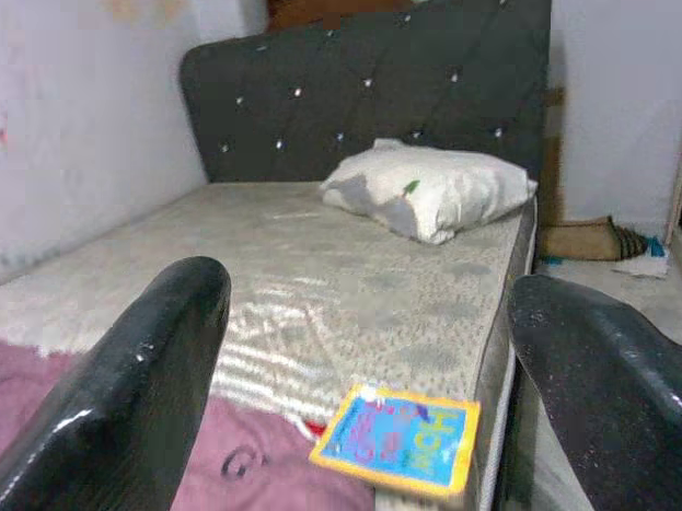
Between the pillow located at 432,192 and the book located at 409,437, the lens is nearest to the book.
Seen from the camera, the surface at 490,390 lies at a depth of 65.2 centimeters.
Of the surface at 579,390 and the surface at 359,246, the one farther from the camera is the surface at 359,246.
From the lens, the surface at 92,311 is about 101.8 centimeters away.
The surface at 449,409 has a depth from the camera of 59.2 centimeters.
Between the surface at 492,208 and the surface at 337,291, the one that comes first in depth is the surface at 337,291.
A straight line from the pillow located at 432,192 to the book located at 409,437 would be 68.3 centimeters long.
